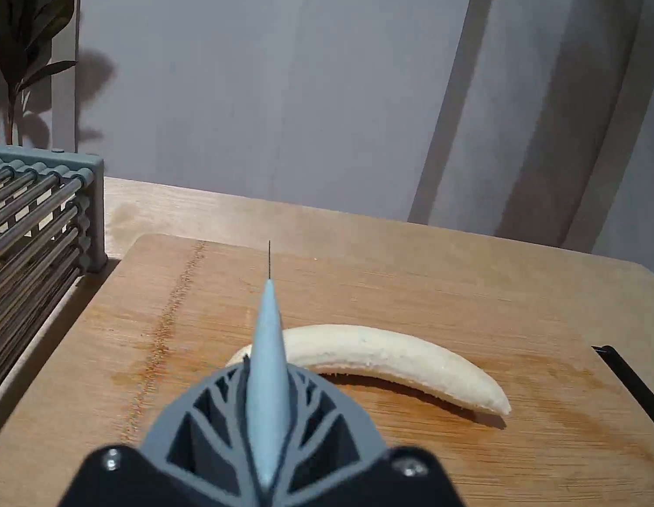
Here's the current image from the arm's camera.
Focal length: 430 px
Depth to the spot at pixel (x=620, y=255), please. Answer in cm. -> Approximately 172 cm.
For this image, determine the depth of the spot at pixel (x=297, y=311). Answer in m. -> Approximately 0.29 m.
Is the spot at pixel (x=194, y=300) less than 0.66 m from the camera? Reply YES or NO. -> YES.
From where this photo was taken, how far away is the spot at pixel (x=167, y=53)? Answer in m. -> Approximately 1.41 m.
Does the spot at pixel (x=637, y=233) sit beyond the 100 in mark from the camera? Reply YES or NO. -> NO.
